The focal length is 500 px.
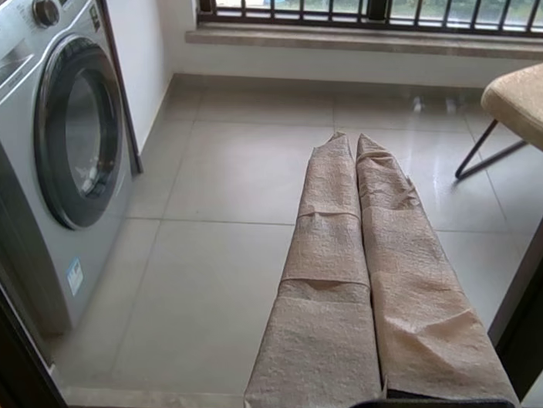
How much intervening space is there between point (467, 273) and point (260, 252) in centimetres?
63.0

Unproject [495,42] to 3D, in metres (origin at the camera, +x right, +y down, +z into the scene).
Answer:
(0.928, -0.662, 1.966)

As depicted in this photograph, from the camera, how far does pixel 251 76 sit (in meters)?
2.112

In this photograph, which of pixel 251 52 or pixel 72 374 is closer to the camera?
pixel 72 374

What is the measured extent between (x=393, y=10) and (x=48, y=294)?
1.627m

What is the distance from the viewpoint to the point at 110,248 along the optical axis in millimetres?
1560

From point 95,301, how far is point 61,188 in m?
0.422

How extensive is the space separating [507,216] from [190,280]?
3.458 ft

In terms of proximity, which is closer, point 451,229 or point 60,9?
point 60,9

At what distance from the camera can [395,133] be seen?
1.930m

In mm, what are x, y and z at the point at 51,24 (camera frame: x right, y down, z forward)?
(-457, -375, 1063)

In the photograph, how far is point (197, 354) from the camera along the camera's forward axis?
1327 mm

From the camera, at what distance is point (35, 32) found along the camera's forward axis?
3.396 feet

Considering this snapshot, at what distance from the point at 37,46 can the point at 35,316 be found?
0.632 meters

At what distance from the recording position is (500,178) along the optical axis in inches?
68.85

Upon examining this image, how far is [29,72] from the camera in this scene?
1019 millimetres

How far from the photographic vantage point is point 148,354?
1.331m

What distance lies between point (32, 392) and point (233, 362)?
1.549 ft

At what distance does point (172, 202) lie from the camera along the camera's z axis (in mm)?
1702

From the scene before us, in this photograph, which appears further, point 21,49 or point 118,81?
point 118,81

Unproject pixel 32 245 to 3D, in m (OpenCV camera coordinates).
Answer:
(-0.507, 0.088, 1.112)
